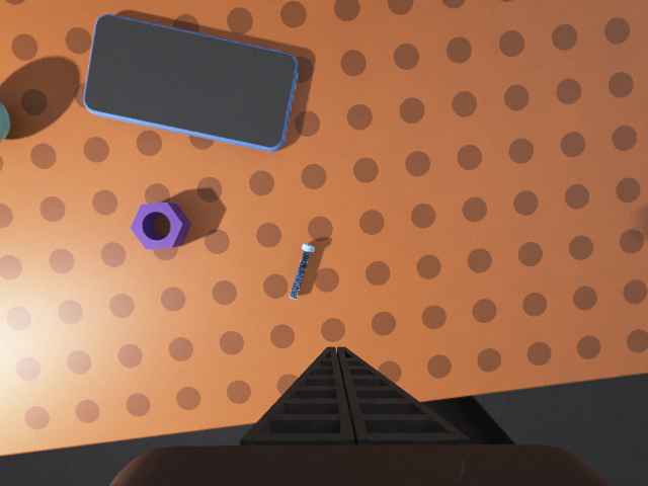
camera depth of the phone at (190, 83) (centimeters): 23.3
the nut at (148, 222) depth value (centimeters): 23.8
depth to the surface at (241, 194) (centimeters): 24.7
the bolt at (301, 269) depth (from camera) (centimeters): 24.3
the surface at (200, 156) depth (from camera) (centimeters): 24.5
